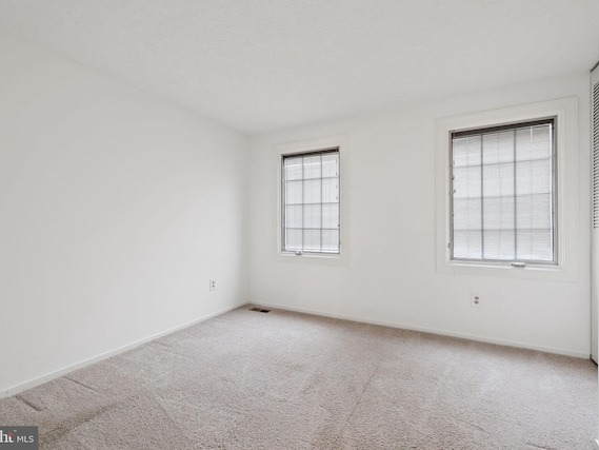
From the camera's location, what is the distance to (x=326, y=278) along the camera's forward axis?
3.80m

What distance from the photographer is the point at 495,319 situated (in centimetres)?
290

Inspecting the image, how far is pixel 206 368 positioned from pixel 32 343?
1253mm

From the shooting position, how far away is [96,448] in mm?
1564

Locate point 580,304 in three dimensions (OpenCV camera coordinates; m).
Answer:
(2.48, 0.70, 2.60)

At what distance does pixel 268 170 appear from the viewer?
167 inches

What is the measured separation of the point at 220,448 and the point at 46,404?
1.29 meters

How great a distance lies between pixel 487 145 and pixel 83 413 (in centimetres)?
400

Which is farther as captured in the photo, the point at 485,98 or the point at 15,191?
the point at 485,98

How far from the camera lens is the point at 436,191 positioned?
314cm

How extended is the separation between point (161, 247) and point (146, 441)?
1888 millimetres

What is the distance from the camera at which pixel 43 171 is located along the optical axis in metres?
2.23

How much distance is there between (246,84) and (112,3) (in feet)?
3.95

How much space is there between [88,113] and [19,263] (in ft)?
4.23

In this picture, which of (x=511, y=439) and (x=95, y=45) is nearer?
(x=511, y=439)

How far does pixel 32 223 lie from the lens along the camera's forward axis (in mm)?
2175

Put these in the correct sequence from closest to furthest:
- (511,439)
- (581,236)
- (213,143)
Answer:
(511,439)
(581,236)
(213,143)

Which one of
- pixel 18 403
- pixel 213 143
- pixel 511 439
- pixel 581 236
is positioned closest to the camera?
pixel 511 439

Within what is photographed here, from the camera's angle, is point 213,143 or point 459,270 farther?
point 213,143

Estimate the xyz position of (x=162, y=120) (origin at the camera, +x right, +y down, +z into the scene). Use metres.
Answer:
(-1.43, -1.09, 3.13)

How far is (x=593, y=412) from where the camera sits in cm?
183

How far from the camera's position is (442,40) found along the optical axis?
2.15m

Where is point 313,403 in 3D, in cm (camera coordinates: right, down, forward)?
(9, 117, 195)
